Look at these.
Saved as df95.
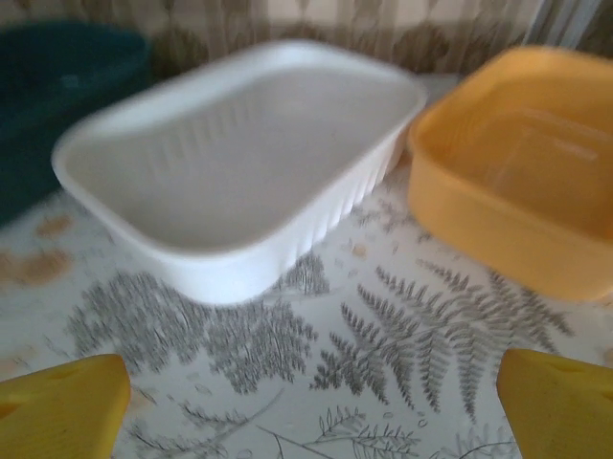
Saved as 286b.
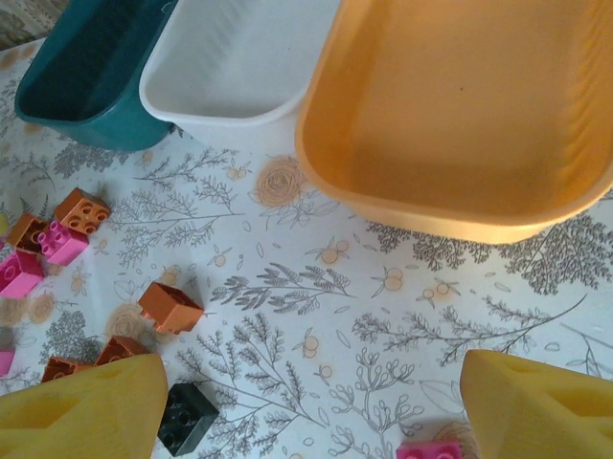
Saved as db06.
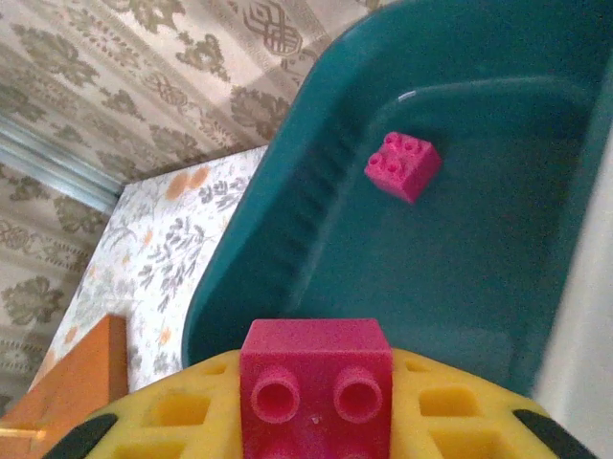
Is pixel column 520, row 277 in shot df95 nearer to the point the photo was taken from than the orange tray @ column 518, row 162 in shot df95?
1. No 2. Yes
2.
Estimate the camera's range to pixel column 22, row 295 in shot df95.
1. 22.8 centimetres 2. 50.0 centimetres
1.
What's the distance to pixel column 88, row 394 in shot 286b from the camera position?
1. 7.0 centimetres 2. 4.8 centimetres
1.
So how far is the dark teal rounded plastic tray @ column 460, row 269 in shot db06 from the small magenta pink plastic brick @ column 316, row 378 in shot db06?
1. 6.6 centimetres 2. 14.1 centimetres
2.
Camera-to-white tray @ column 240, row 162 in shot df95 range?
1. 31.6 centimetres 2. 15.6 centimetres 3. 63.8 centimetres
1.
